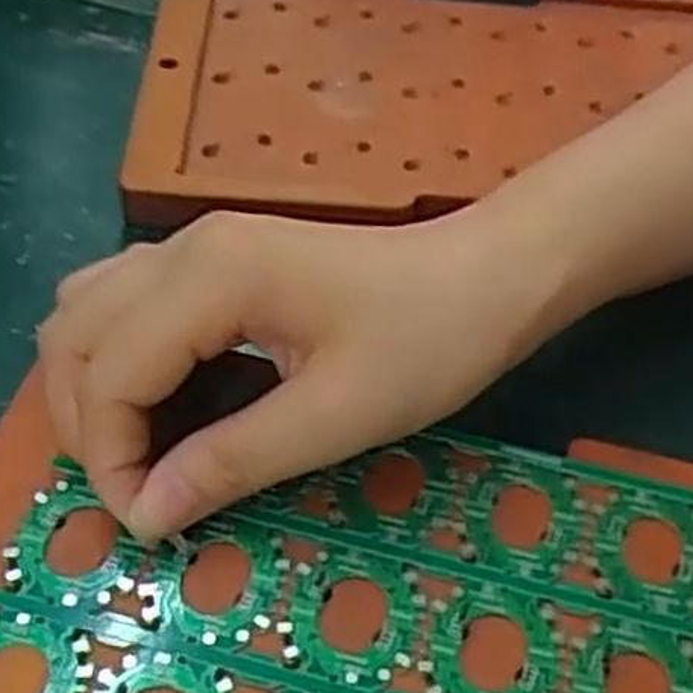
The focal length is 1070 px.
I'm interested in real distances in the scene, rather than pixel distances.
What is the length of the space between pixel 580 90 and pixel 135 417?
0.752 ft

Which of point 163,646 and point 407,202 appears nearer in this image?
point 163,646

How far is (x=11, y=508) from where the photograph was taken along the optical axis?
0.876 ft

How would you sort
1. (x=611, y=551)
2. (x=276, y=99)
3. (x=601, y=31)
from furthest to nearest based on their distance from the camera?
(x=601, y=31)
(x=276, y=99)
(x=611, y=551)

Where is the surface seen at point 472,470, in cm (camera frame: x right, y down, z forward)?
(3.3, 3.3, 28.2)

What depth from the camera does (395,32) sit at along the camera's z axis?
409mm

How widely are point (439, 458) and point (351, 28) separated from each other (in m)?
0.20

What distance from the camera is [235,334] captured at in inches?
9.67

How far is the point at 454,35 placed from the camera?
41.4cm

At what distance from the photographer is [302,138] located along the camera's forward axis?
1.214 ft

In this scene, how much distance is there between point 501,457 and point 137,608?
0.10 metres

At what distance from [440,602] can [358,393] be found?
0.06m

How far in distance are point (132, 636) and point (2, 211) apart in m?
0.16

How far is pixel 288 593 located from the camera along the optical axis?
255mm

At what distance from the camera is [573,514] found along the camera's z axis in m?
0.27

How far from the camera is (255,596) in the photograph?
0.25 metres

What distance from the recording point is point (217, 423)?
251mm

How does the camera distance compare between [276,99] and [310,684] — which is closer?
[310,684]

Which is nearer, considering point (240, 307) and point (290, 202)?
point (240, 307)

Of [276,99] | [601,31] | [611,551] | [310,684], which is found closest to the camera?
[310,684]

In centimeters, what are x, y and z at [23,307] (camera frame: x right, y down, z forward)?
(-9.6, -1.1, 32.6)

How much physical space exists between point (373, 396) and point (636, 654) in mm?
88

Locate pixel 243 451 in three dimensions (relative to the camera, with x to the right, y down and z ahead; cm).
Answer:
(-2.4, 2.4, 24.9)
